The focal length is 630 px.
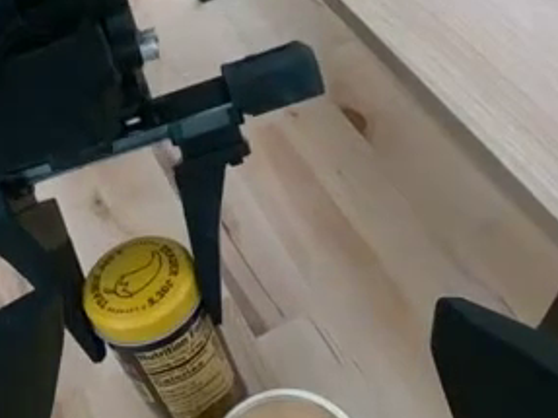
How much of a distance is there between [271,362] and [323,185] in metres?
0.13

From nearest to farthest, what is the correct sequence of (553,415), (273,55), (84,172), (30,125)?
(553,415) → (30,125) → (273,55) → (84,172)

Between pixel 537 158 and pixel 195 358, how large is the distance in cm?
15.2

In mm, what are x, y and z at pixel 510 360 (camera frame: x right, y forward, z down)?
(31, 90, 20)

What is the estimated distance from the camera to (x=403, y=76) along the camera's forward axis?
0.28 meters

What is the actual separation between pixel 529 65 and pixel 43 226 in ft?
0.68

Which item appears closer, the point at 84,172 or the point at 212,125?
the point at 212,125

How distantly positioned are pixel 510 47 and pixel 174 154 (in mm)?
245

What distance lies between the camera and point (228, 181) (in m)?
0.43

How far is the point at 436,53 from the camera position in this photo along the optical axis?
27.8 centimetres

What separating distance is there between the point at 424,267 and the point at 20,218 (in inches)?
9.53

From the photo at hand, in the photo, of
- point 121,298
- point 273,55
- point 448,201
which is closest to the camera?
point 273,55

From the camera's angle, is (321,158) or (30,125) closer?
(30,125)

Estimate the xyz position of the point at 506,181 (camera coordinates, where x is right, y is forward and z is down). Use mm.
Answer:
(83, 247, -10)

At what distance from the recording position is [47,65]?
0.17 metres

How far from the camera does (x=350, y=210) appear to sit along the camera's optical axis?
0.41 metres

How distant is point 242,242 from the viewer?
405 millimetres

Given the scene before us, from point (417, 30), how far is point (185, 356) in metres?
0.17

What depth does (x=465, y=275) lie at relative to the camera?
0.38 m

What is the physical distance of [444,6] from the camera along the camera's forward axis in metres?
0.29

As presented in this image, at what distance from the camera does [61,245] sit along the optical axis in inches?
10.18

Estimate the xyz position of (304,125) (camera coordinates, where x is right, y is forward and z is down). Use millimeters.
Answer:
(16, 453, -59)

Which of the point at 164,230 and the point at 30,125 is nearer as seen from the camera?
the point at 30,125
